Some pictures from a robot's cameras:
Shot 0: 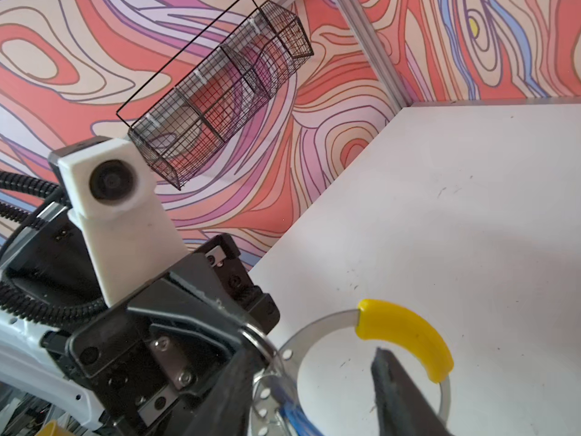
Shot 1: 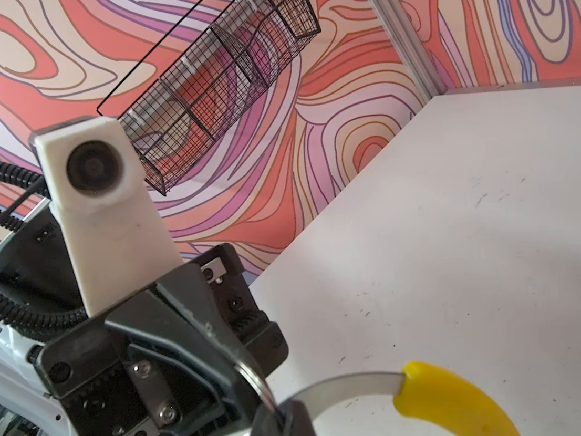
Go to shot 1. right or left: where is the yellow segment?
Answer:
Right
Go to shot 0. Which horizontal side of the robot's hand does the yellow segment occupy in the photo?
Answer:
Right
